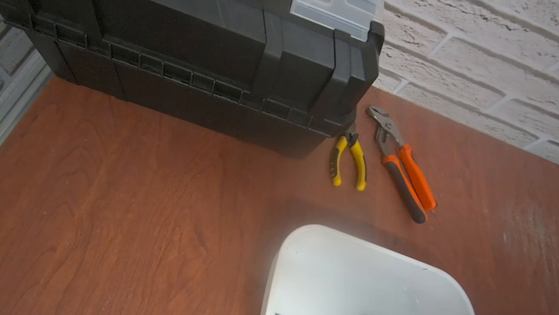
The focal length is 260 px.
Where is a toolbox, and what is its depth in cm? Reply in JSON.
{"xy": [238, 40], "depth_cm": 24.7}
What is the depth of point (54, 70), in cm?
36.3
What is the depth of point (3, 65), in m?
0.384
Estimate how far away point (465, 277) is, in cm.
39.2
